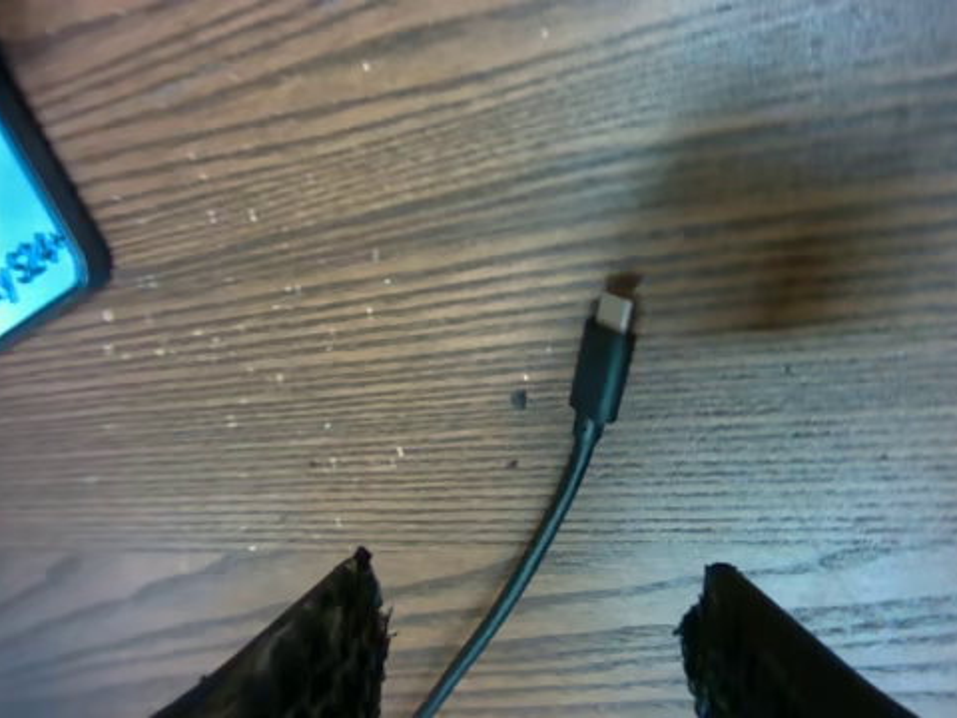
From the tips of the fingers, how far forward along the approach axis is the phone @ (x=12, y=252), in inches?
3.9 inches
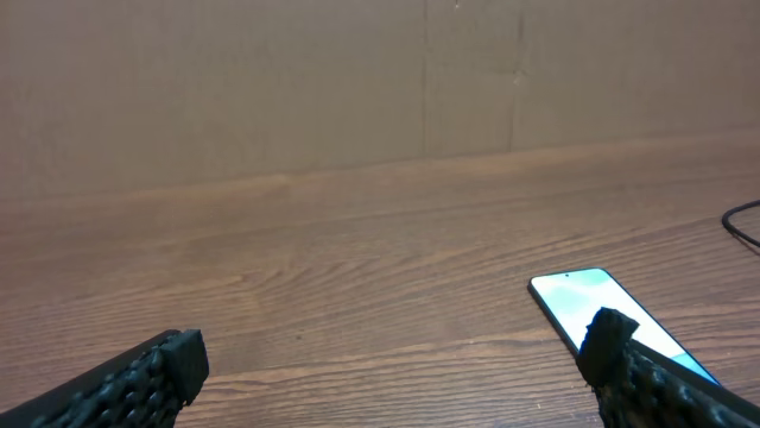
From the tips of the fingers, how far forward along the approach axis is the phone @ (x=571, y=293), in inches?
7.9 inches
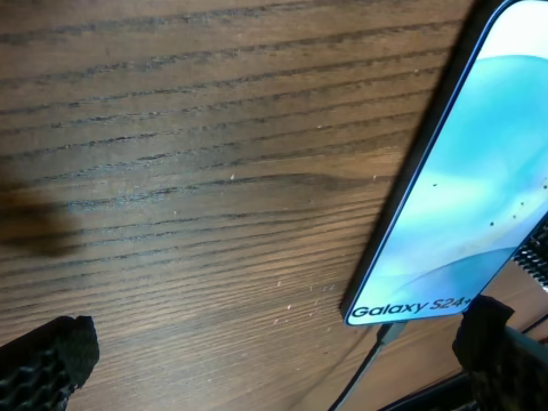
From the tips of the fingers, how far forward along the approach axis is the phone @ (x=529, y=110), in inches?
2.1 inches
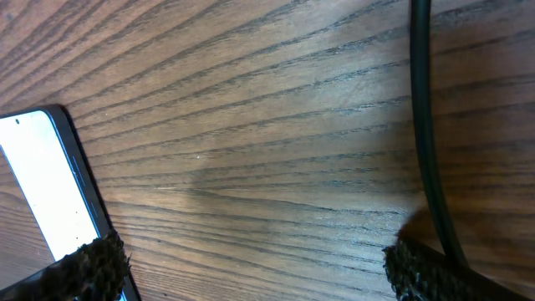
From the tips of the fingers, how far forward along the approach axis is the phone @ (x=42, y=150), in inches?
2.8 inches
